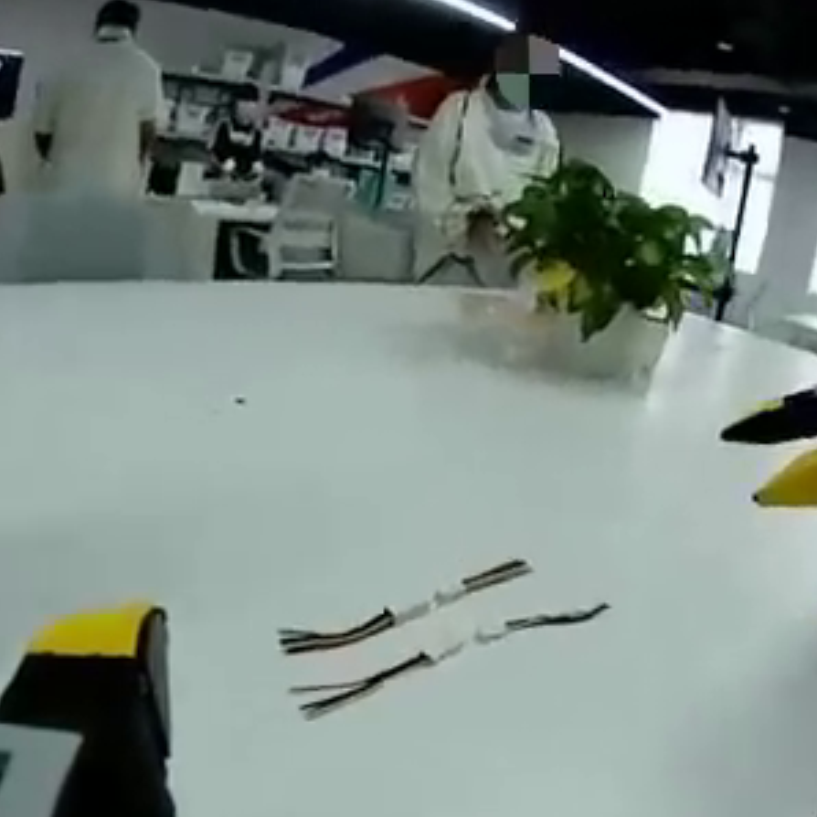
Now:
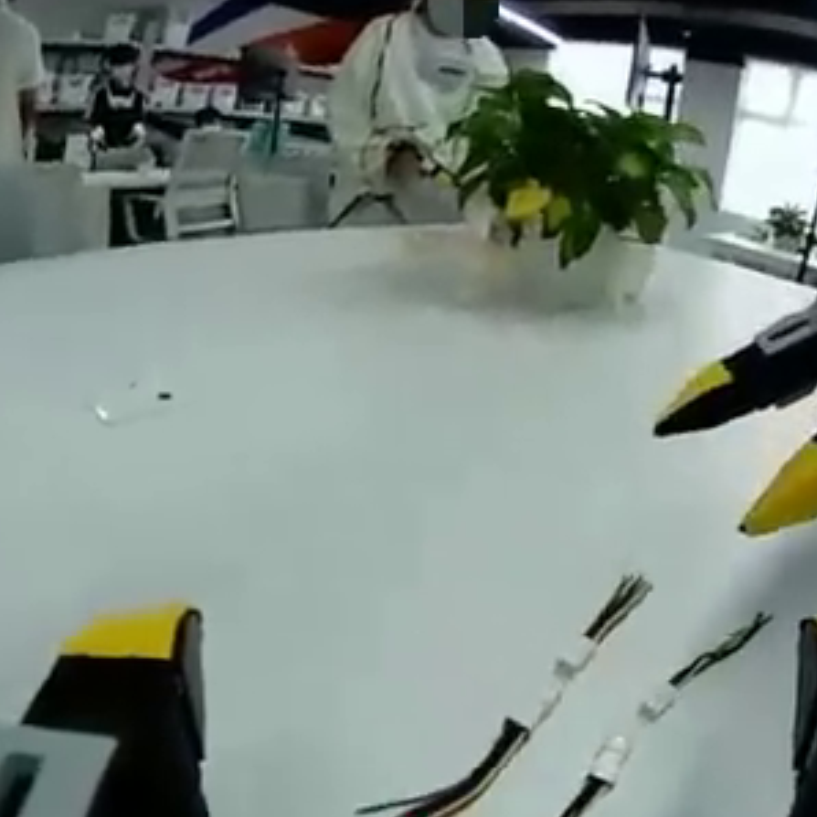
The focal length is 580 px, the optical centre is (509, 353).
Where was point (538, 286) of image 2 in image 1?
[566, 355]
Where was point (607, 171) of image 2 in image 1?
[625, 257]
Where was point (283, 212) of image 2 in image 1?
[382, 262]
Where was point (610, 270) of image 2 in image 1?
[629, 344]
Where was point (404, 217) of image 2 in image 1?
[480, 280]
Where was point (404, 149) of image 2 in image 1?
[482, 216]
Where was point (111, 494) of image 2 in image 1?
[190, 457]
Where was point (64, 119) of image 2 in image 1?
[179, 146]
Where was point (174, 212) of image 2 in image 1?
[277, 249]
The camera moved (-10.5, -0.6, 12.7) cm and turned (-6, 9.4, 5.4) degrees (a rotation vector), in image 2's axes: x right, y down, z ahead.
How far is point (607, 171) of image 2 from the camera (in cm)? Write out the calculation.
Same point in image 1: (625, 257)
Lens distortion: too large to triangulate
Depth ≈ 71.6 cm
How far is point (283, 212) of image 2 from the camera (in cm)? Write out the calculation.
Same point in image 1: (382, 262)
Lens distortion: too large to triangulate
Depth ≈ 282.5 cm
